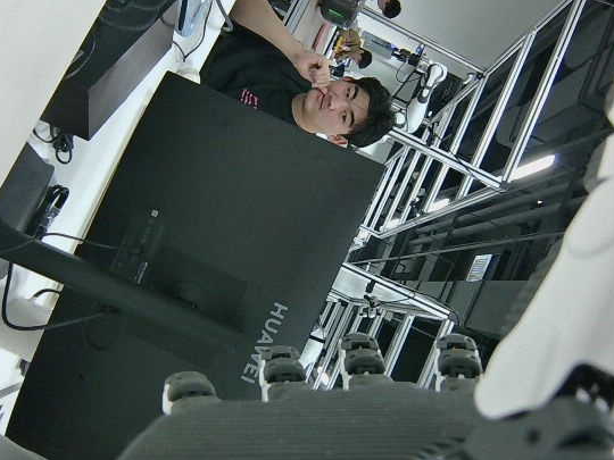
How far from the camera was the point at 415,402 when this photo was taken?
10.3 cm

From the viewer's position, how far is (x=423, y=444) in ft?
0.301

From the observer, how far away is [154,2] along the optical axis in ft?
2.146

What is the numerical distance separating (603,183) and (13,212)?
674 mm

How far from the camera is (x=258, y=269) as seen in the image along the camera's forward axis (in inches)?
26.12

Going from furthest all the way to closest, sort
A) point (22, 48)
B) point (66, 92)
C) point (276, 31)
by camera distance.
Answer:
point (276, 31)
point (66, 92)
point (22, 48)

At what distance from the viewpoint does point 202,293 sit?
66.6 centimetres

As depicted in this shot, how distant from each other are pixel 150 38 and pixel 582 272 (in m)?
0.688

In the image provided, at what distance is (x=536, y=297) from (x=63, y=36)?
495 millimetres

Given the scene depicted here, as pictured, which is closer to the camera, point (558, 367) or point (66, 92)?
point (558, 367)

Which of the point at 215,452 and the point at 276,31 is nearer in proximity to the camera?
the point at 215,452

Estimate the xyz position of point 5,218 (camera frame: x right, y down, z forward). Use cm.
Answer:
(-34.4, -1.3, 60.9)

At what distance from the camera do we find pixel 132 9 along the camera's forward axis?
624 millimetres

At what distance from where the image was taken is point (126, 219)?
2.231 ft

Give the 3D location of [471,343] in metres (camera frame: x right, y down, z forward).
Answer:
(0.055, 0.038, 0.174)

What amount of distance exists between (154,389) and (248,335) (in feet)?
0.458

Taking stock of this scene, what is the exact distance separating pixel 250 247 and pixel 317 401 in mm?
568

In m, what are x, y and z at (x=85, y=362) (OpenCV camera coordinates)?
(-0.286, 0.172, 0.685)

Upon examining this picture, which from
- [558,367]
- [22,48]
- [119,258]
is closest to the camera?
[558,367]

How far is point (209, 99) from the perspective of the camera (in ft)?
2.261

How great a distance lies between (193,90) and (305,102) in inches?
31.37

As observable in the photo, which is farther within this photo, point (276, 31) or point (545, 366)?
point (276, 31)

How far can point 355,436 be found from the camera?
0.095 metres
